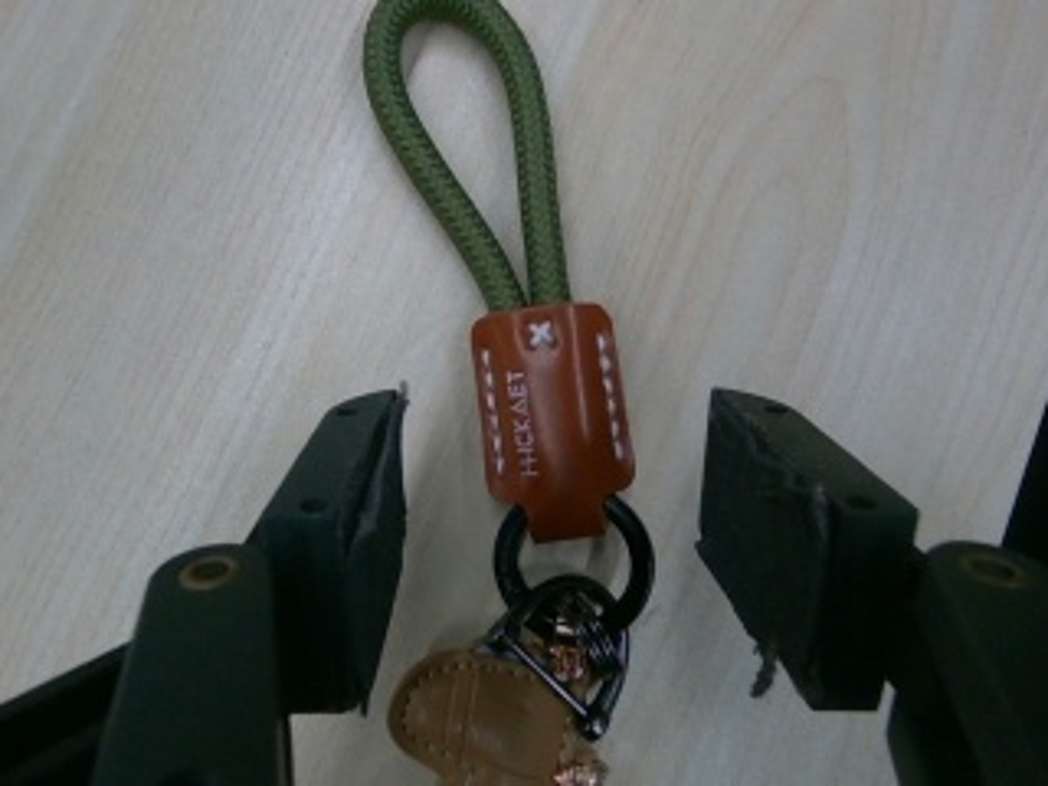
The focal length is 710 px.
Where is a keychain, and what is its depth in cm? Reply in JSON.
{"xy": [505, 702], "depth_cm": 10.8}
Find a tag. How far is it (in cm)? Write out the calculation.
Location: (558, 447)
Opposite edges: (537, 310), (570, 540)
Span in pixels = sqrt((570 - 537)**2 + (540 - 310)**2) = 232 px
Physical span ~ 3.8 cm
Distance = focal length * physical span / span in pixels = 710 * 3.8 / 232 = 11.6 cm
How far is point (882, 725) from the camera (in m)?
0.127
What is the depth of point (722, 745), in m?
0.125
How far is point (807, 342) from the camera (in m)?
0.132
